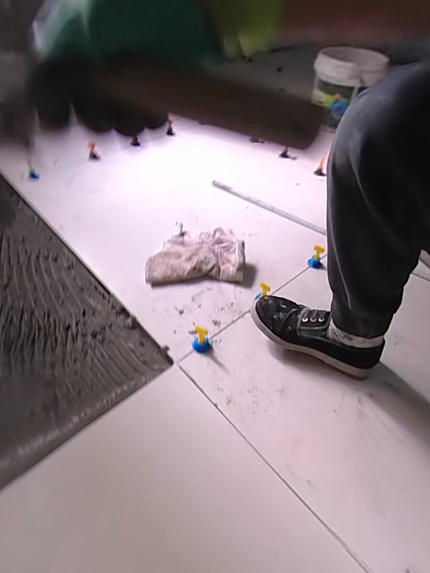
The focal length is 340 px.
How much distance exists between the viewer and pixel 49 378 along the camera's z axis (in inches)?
23.18

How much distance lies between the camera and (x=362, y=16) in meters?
0.246

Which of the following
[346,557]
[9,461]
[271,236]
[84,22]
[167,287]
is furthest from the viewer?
[271,236]

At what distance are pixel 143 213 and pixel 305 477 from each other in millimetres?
726

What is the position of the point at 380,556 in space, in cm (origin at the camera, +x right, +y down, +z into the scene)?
(21.5, 35.1, 44.0)

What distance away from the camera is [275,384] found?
1.964 feet

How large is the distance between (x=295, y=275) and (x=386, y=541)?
503 mm

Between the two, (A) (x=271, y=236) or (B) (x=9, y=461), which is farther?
(A) (x=271, y=236)

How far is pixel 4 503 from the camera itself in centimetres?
45.4

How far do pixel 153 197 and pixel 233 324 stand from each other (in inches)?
17.61

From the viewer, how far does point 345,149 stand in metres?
0.329

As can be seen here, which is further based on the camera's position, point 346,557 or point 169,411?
point 169,411

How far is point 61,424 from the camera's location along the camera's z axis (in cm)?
52.7

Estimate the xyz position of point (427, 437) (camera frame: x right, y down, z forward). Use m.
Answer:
(0.344, 0.244, 0.549)

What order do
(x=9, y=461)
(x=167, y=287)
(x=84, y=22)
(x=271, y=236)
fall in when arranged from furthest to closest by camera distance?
(x=271, y=236) > (x=167, y=287) > (x=9, y=461) > (x=84, y=22)

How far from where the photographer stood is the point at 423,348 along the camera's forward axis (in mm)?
655

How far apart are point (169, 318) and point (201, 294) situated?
0.299 feet

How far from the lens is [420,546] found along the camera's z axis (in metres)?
0.450

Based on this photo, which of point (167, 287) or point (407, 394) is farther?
point (167, 287)

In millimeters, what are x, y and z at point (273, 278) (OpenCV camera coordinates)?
(136, -18, 787)

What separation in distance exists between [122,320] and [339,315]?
1.365 ft

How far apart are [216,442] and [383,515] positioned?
0.252 meters

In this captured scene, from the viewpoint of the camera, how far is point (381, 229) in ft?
1.242
